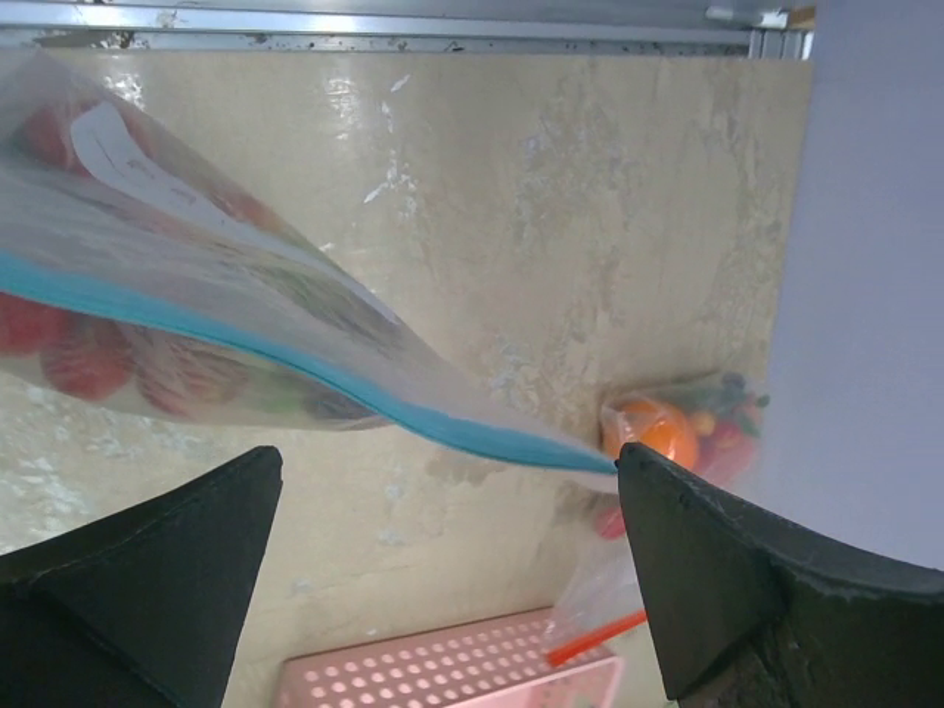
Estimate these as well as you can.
distance from fingertips to the pink basket at <487, 663> (cm)? Round it.
38cm
